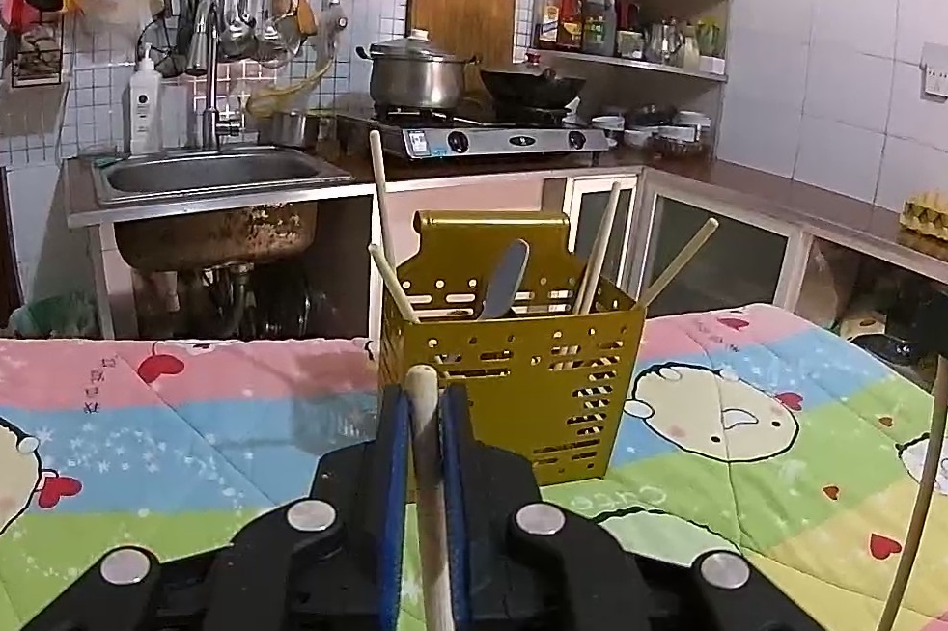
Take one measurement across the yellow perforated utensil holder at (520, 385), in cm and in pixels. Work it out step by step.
Actual size: about 16.6 cm
Opposite edges: (410, 257), (625, 396)
Size in the image = sqrt((625 - 410)^2 + (396 - 257)^2) = 256 px
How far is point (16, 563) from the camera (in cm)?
24.5
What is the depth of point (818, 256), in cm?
131.1
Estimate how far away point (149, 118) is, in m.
1.376
